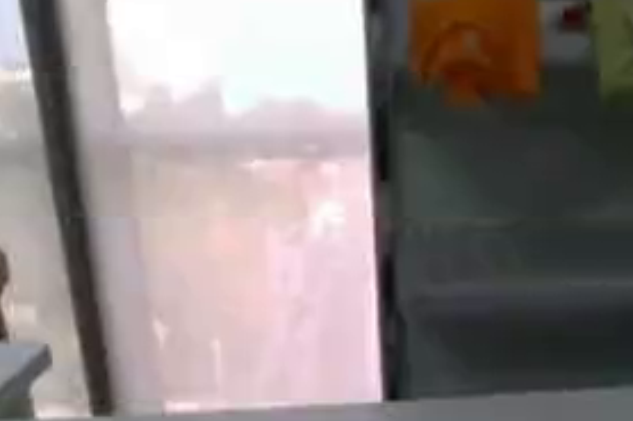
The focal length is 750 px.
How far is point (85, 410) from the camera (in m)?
1.857
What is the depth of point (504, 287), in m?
1.159
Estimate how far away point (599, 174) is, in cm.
149.6
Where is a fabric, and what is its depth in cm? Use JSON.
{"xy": [474, 26], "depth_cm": 103.1}
